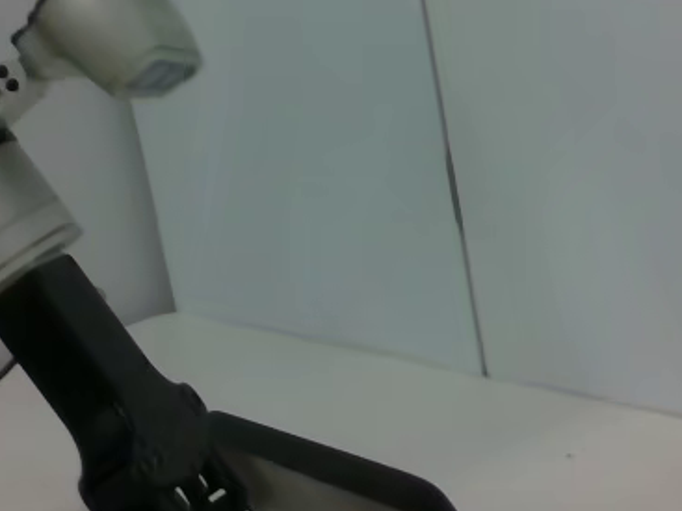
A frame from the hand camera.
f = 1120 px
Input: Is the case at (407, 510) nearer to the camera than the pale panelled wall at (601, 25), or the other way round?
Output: the case
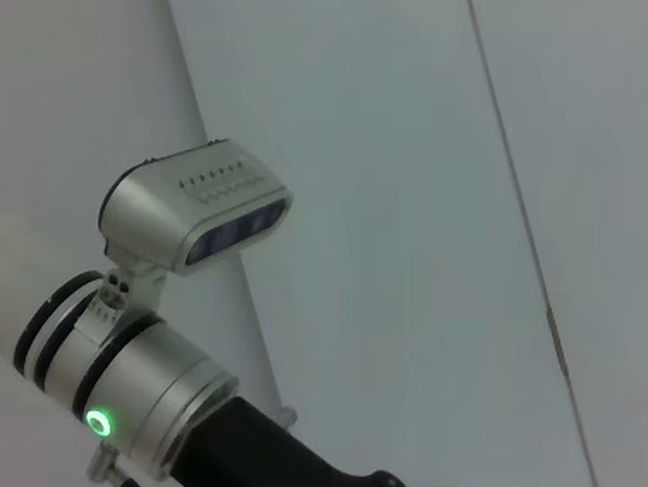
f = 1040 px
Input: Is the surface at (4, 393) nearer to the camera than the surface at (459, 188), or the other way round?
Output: the surface at (459, 188)
